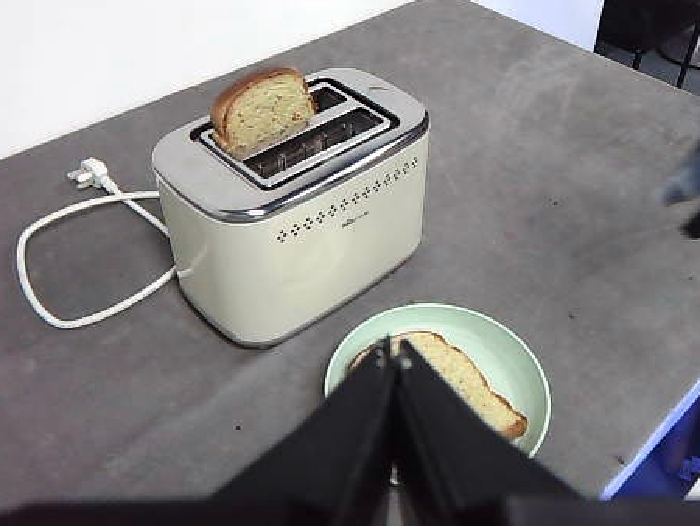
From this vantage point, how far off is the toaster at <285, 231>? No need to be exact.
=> about 0.58 meters
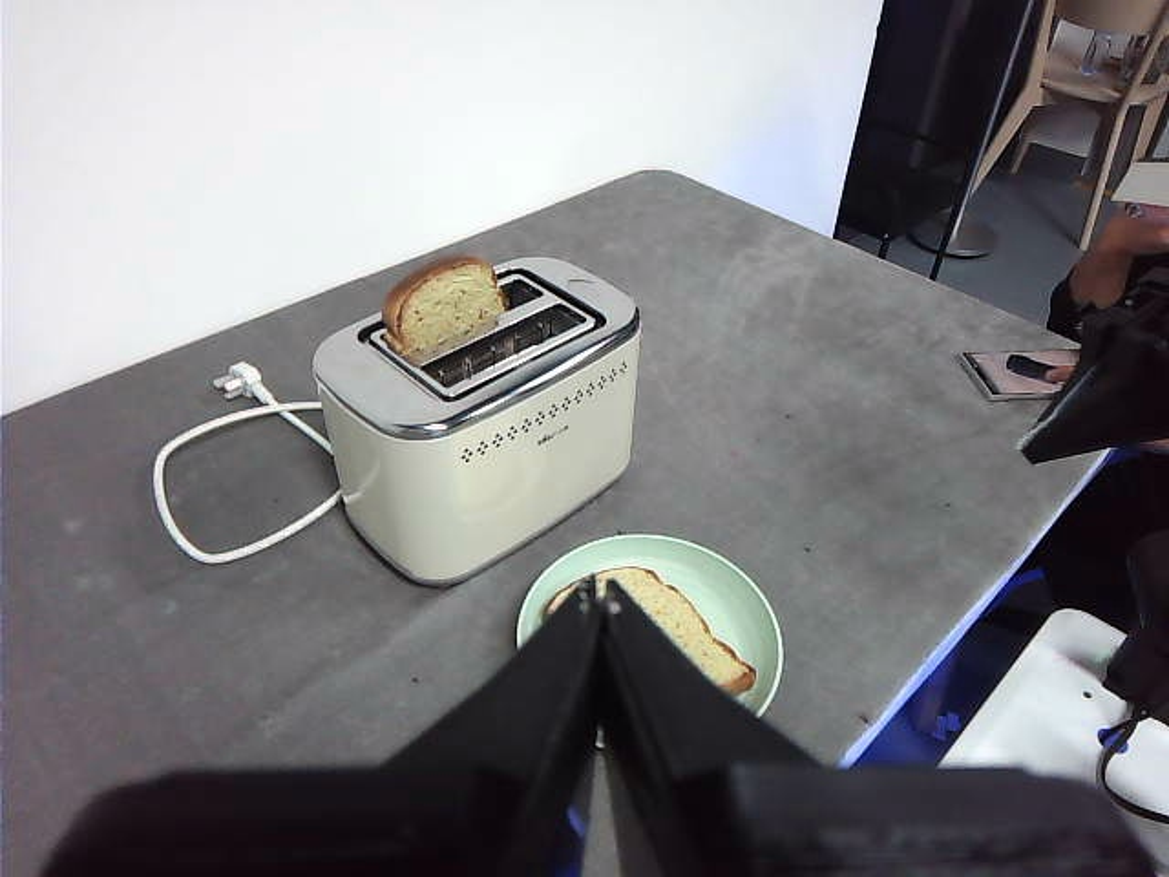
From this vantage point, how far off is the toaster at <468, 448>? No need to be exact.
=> about 0.58 meters
